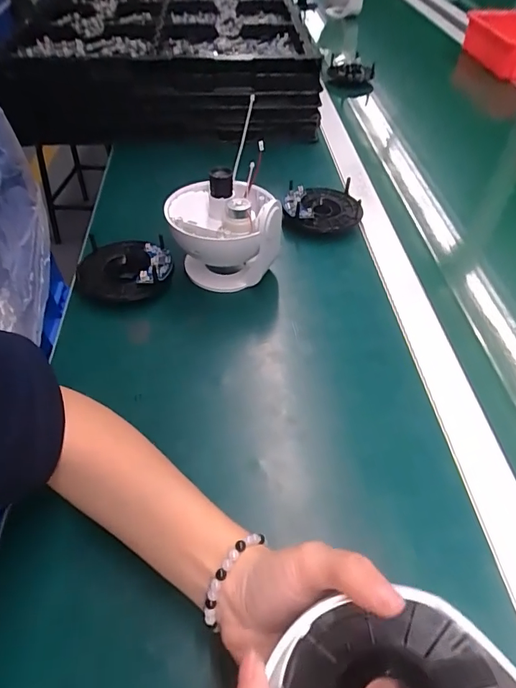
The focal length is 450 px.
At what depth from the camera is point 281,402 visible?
0.403m

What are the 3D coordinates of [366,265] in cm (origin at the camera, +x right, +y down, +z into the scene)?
(12.4, -9.0, 51.9)

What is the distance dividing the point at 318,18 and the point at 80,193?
112.1cm

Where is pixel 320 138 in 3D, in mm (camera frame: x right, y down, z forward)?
(101, -331, 732)

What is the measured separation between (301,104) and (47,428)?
63.4 centimetres

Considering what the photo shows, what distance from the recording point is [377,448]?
0.374 meters

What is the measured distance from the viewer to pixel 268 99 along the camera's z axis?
2.264 ft

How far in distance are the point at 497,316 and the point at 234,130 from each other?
49.1cm

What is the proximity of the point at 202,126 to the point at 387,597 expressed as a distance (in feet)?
2.385

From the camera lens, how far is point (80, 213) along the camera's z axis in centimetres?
165.4

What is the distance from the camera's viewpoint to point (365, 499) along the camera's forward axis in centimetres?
34.5

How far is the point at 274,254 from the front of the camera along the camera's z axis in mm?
494

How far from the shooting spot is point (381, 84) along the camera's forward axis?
90.6 cm

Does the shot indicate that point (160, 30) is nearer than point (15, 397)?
No

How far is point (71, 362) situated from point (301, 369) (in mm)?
213

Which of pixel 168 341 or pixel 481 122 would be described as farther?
pixel 481 122

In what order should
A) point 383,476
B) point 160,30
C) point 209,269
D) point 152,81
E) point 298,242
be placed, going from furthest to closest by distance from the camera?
point 160,30
point 152,81
point 298,242
point 209,269
point 383,476

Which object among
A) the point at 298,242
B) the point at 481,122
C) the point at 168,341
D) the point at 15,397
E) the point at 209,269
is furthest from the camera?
the point at 481,122

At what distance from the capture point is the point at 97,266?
0.498m

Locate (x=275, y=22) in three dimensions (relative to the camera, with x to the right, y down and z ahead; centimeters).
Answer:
(3.0, -56.3, 79.6)

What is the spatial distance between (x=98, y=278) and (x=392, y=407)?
0.329m

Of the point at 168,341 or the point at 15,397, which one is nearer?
the point at 15,397

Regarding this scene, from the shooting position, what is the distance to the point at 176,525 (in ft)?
0.858
